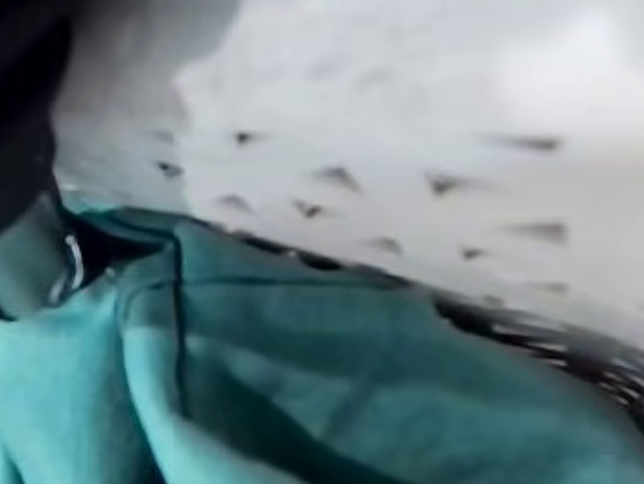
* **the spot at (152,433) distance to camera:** 0.084 m
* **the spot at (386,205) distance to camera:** 0.083 m
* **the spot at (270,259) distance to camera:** 0.100 m
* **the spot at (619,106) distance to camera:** 0.054 m
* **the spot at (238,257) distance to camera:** 0.100 m
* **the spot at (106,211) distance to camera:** 0.097 m
